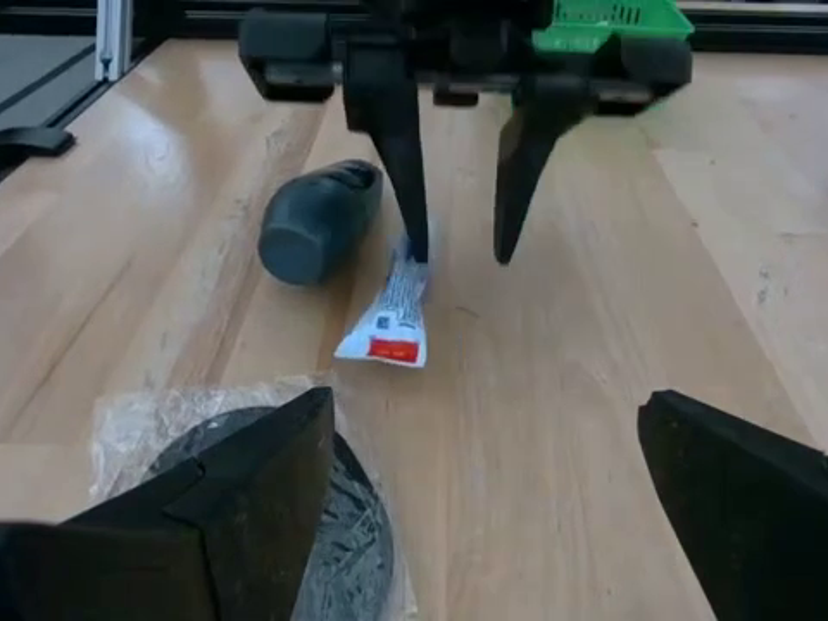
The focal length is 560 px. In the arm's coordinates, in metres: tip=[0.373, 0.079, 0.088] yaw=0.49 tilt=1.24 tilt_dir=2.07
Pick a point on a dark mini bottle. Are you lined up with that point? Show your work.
Dark mini bottle: at (314, 219)
Going straight down, the gripper lands at: (467, 608)
Offset right in the image ≈ -0.062 m
Offset up in the image ≈ 0.144 m
Image right, in the arm's axes = (cos(yaw), sin(yaw)) = (cos(0.49), sin(0.49)) = (0.882, 0.471)
Image up, in the arm's axes = (-sin(yaw), cos(yaw)) = (-0.471, 0.882)
Move = offset right * image right + offset up * image up = -0.062 * (0.882, 0.471) + 0.144 * (-0.471, 0.882) = (-0.123, 0.098) m
New position = tip + move = (0.373, 0.079) + (-0.123, 0.098) = (0.250, 0.177) m
Distance to move = sqrt((-0.123)^2 + 0.098^2) = 0.157 m
Lined up (within 0.02 m)? 0.157 >= 0.02, so no
